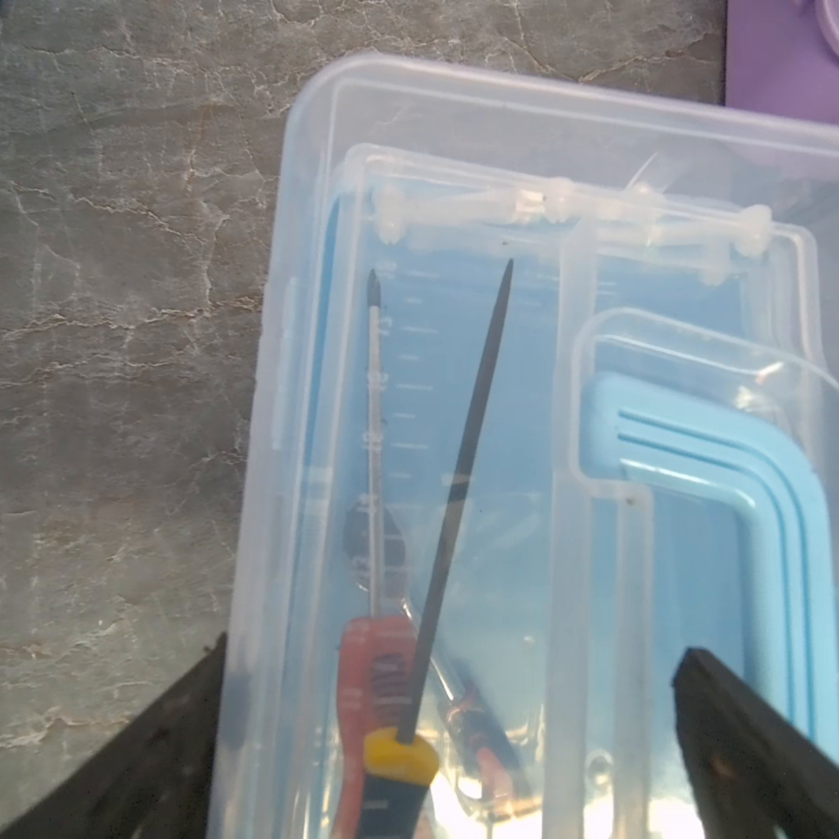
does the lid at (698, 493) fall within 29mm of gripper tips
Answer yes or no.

No

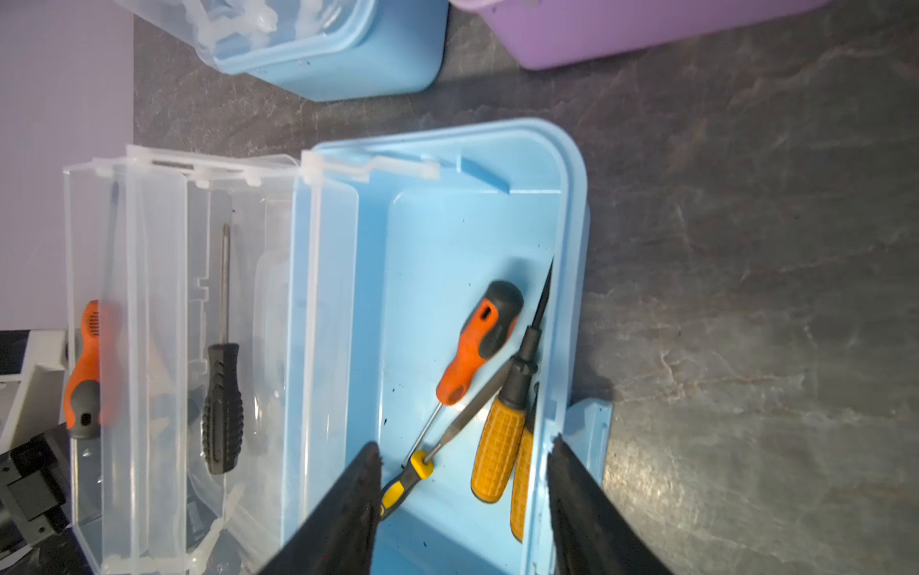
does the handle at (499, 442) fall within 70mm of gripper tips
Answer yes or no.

No

